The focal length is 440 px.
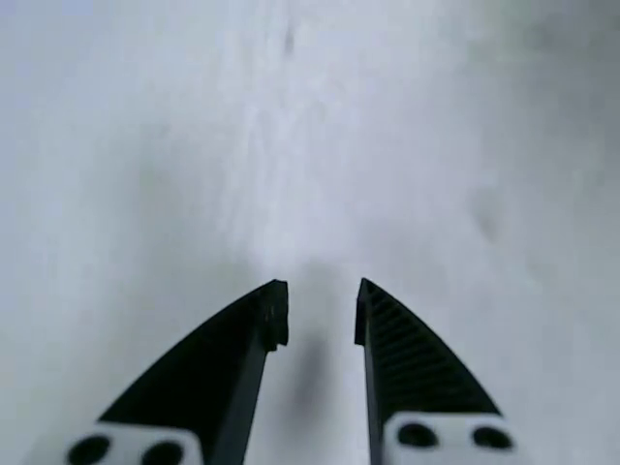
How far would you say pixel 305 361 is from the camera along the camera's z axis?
0.150 m

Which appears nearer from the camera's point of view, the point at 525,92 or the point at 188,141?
the point at 525,92

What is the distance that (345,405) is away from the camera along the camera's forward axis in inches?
5.63

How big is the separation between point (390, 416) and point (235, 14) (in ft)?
0.582

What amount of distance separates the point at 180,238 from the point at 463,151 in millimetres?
111

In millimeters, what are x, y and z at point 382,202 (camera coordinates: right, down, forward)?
(26, -10, 155)

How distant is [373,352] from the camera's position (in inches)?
3.97

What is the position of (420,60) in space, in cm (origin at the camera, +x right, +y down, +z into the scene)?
(4.1, -6.4, 16.4)

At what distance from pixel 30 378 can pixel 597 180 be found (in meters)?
0.221

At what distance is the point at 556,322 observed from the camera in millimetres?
132

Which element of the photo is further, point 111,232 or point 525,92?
point 111,232

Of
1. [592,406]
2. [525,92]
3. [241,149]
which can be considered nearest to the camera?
[592,406]

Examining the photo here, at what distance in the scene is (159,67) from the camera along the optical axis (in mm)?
197

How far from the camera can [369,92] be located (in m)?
0.167

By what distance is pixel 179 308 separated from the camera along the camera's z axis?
6.57 inches

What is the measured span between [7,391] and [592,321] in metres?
0.217

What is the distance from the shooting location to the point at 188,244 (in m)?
0.172

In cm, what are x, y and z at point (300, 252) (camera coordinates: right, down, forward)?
(-0.3, 0.7, 15.9)

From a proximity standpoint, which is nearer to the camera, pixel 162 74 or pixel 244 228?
pixel 244 228

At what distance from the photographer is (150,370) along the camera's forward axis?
3.67 inches

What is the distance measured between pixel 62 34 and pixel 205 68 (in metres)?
0.089

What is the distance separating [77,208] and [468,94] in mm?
166

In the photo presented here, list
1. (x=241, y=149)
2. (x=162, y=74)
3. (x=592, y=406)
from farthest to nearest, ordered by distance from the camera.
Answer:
(x=162, y=74) > (x=241, y=149) > (x=592, y=406)
